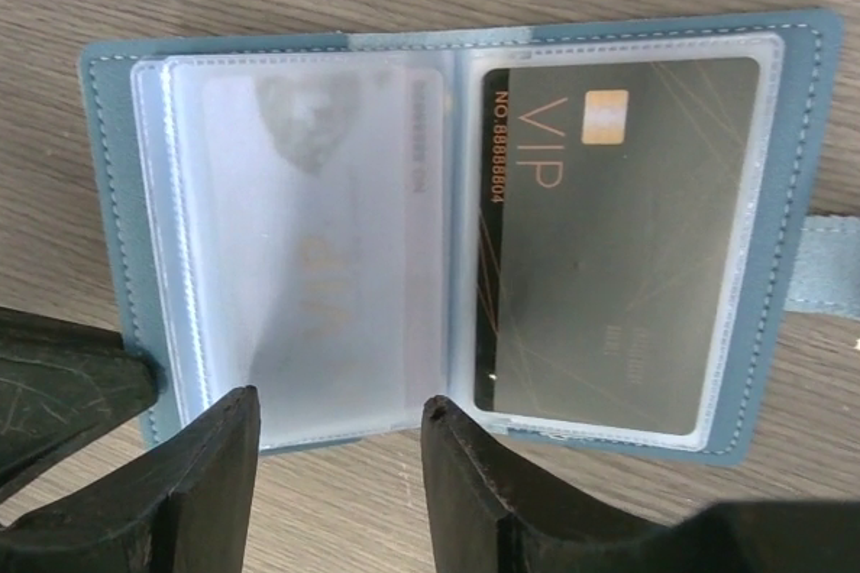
> Sideways adjustment for the dark credit card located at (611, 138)?
The TCP must translate sideways to align with the dark credit card, by 5.9 centimetres to the right.
> How far ahead, along the approach direction, is the dark credit card from the gripper fingers?
Looking down the gripper's axis, the fingertips are behind the dark credit card by 3.5 centimetres.
